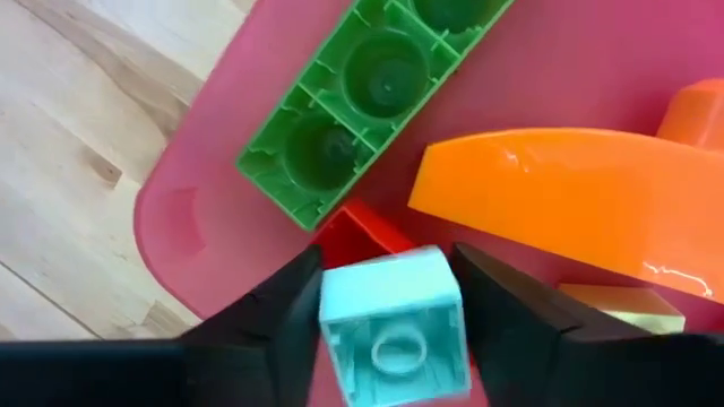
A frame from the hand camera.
Query: In a Ken Burns effect going from the light-blue block located at <390, 309> to the curved orange block located at <602, 196>, does the view drift left or right?
Result: Right.
Query: A tight bounding box around the long green block located at <322, 113> must grow to also include the curved orange block located at <602, 196>. Which side edge has to be pushed outward, the left or right one?
Result: Right.
Query: If you index the photo as a matrix with rows counted from the top, does the long green block located at <322, 113> sit in an earlier row than the light-blue block located at <390, 309>?
Result: Yes.
